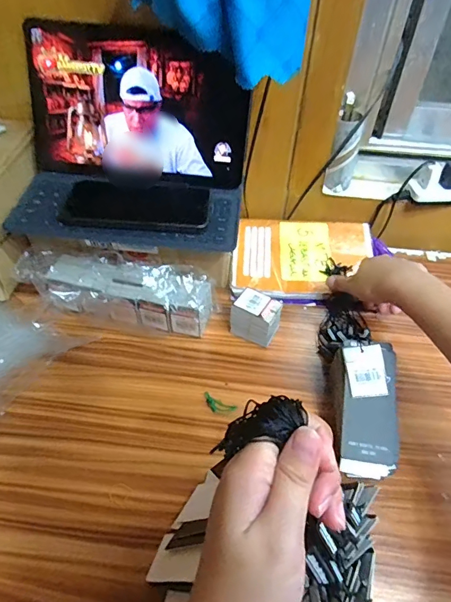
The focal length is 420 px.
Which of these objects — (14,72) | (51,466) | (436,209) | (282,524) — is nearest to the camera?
(282,524)

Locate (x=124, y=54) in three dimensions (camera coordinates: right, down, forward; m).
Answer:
(-0.116, -0.284, 0.488)

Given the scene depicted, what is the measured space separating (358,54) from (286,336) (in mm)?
366

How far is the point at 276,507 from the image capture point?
189 mm

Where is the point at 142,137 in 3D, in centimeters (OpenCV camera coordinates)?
(-10.4, -20.4, 53.0)

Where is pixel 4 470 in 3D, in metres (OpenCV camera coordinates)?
(-0.215, 0.165, 0.412)

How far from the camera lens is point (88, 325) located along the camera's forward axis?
52.7 cm

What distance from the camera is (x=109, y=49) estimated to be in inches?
19.14

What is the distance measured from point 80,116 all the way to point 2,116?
5.62 inches

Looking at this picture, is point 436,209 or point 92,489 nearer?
point 92,489

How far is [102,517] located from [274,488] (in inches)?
10.24

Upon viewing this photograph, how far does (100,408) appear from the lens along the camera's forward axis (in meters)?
0.459

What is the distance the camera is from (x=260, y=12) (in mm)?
355

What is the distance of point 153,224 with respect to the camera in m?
0.490

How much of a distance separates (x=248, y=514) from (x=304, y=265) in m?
0.451

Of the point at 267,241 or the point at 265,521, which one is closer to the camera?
the point at 265,521

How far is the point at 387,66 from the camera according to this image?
0.544m

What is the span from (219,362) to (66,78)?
0.383 meters

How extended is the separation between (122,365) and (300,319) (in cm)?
23.2

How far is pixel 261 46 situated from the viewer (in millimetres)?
370

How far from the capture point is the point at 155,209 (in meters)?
0.502

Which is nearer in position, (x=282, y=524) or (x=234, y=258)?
(x=282, y=524)

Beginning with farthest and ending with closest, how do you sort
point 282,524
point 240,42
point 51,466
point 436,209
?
point 436,209
point 51,466
point 240,42
point 282,524
